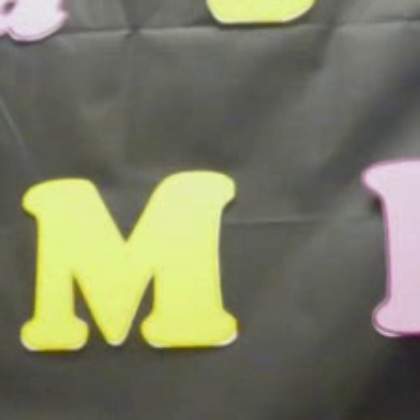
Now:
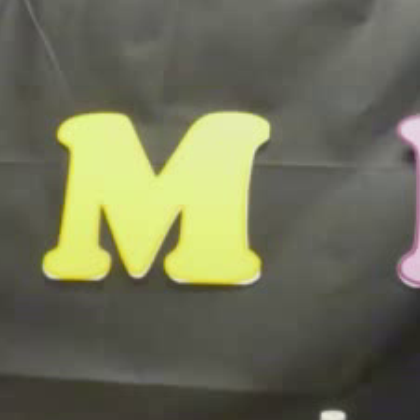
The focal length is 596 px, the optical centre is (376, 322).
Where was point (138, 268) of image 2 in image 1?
[116, 335]
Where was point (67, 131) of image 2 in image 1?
[33, 199]
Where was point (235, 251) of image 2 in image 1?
[210, 313]
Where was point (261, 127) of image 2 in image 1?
[225, 185]
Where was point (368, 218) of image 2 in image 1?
[340, 270]
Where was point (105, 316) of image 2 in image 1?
[88, 384]
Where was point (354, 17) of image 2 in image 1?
[309, 64]
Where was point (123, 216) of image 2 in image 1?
[96, 284]
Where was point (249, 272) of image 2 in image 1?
[226, 333]
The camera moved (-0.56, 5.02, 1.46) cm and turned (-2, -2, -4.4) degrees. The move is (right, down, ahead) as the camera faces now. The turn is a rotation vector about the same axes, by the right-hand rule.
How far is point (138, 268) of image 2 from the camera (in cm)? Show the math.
Same point in image 1: (116, 335)
Lens distortion: too large to triangulate
Depth ~ 82.7 cm
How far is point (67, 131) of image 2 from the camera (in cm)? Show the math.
Same point in image 1: (33, 199)
Lens distortion: too large to triangulate
Depth ~ 78.8 cm
